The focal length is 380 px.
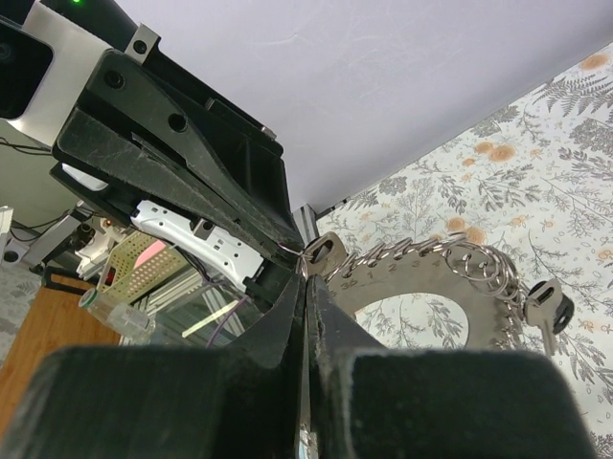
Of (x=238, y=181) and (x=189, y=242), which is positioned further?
(x=189, y=242)

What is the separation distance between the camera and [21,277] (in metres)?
2.221

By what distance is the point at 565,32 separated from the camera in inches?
27.57

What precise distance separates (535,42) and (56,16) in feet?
2.658

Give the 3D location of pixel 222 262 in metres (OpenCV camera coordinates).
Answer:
(-0.123, 0.041, 0.529)

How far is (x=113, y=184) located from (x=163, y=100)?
0.183 feet

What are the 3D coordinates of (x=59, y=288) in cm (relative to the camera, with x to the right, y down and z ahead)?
(-103.7, 22.7, 153.9)

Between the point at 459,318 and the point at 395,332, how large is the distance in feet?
0.296

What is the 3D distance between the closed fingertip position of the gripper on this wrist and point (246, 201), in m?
0.045

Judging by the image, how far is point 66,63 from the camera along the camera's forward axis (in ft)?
0.568

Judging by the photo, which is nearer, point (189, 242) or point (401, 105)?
point (189, 242)

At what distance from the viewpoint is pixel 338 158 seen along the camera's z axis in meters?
0.801

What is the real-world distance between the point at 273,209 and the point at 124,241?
1217mm

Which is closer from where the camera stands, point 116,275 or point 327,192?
point 327,192

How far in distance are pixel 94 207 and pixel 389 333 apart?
0.448 metres

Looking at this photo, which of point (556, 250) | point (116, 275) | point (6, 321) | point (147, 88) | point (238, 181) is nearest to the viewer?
point (147, 88)

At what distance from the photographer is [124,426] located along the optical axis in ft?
0.099

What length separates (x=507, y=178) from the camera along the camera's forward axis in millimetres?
594

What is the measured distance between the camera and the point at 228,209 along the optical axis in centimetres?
16.8

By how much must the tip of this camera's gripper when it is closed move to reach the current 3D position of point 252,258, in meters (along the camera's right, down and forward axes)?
(-0.081, 0.017, 0.386)

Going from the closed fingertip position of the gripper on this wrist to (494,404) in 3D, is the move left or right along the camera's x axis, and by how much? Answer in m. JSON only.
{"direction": "right", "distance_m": 0.016}

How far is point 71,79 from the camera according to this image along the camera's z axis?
175 millimetres

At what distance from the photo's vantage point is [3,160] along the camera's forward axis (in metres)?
1.040

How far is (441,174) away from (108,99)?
61.6cm

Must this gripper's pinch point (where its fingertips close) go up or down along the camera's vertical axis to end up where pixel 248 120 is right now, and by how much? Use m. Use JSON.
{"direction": "up", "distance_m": 0.083}

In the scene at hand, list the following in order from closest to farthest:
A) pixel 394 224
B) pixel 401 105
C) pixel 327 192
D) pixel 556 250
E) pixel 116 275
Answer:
pixel 556 250, pixel 394 224, pixel 401 105, pixel 327 192, pixel 116 275

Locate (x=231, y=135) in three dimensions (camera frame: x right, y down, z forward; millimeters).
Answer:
(-43, -53, 203)
